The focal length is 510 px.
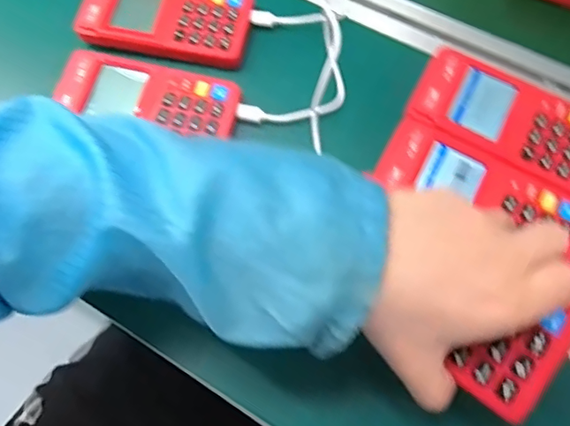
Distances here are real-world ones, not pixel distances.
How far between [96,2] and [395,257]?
31.7 centimetres

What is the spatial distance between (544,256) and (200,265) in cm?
17.1

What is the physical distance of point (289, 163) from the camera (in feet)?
0.781

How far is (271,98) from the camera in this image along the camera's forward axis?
40.7cm

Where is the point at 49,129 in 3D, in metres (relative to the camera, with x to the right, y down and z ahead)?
(-0.109, -0.039, 0.224)

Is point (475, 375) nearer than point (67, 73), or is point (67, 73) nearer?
point (475, 375)

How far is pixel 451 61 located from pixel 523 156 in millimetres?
86

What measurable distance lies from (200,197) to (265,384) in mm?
172

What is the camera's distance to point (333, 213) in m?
0.232

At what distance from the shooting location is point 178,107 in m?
0.366

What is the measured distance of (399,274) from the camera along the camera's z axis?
239mm

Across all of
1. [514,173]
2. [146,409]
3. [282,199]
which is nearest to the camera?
[282,199]

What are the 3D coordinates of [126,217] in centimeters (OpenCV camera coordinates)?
(-6.7, 0.1, 21.1)

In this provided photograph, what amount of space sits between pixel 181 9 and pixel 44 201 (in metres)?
0.231

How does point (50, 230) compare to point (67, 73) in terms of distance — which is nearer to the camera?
point (50, 230)

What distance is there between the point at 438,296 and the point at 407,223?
0.036 meters

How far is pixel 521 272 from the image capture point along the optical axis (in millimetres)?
259

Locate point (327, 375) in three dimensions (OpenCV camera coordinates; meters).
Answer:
(0.026, 0.099, 0.340)

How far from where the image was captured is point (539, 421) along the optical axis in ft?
0.997

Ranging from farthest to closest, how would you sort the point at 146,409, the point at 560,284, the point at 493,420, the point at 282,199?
the point at 146,409 → the point at 493,420 → the point at 560,284 → the point at 282,199

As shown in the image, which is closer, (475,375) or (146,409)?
(475,375)

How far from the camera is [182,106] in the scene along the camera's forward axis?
0.367 m

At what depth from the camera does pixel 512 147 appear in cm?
36.2
